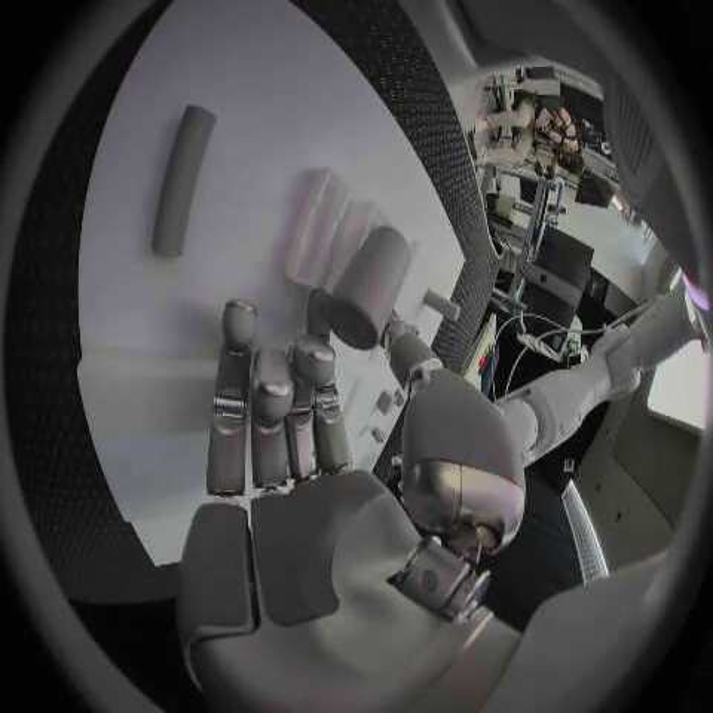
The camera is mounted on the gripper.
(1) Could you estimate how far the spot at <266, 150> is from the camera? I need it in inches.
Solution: 2.9
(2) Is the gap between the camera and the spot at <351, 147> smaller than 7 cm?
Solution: No.
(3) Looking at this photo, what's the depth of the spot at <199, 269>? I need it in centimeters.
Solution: 7.8
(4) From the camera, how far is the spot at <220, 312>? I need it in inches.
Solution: 3.7
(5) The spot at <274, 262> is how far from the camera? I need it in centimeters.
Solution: 10.3
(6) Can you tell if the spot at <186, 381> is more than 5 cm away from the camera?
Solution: Yes.
